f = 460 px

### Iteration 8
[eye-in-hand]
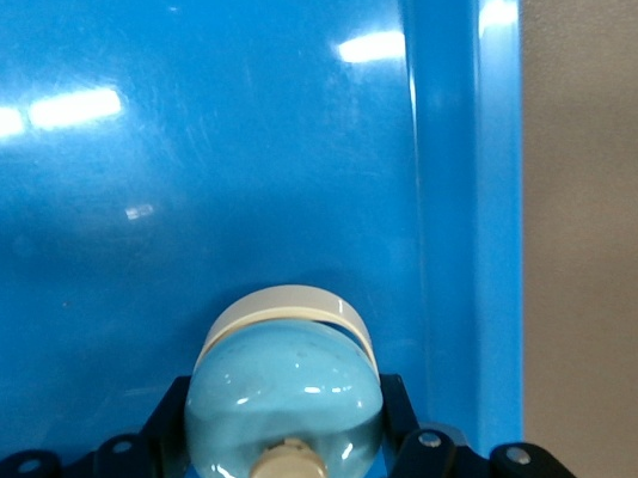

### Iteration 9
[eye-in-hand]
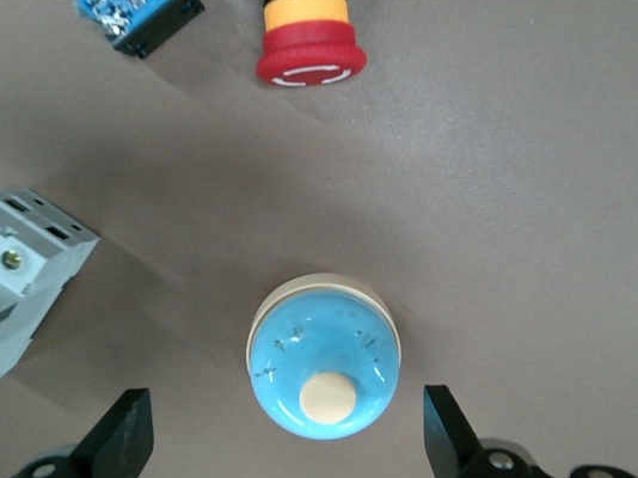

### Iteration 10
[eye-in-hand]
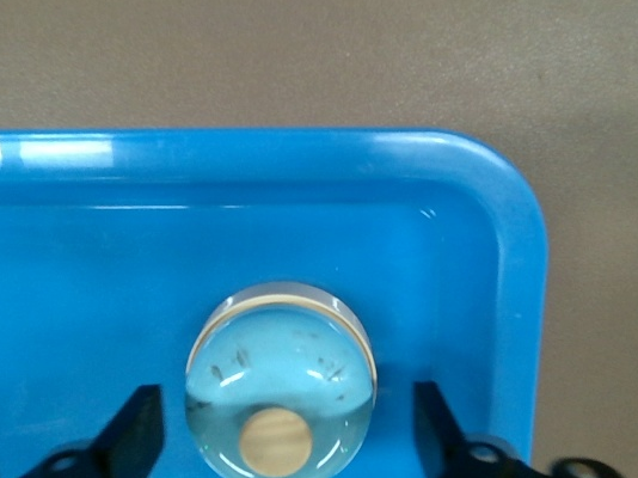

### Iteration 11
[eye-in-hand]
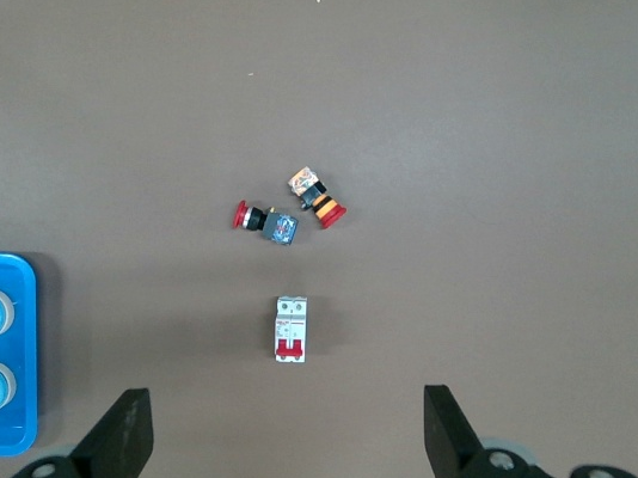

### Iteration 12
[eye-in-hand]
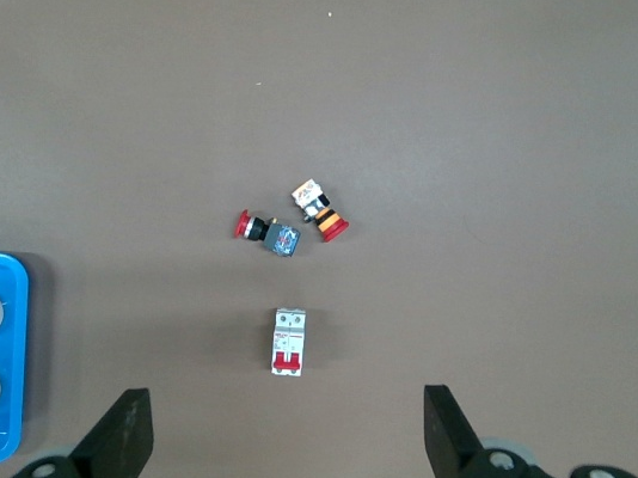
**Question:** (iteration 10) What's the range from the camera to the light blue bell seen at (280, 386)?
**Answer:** 12.9 centimetres

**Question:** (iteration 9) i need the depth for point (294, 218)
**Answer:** 19.0 centimetres

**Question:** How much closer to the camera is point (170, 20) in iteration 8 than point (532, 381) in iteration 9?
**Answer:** 5.9 centimetres

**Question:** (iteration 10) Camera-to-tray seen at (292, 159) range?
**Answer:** 12.5 centimetres

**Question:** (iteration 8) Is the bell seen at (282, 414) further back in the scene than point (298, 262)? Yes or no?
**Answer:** no

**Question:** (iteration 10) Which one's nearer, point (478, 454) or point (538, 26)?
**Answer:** point (478, 454)

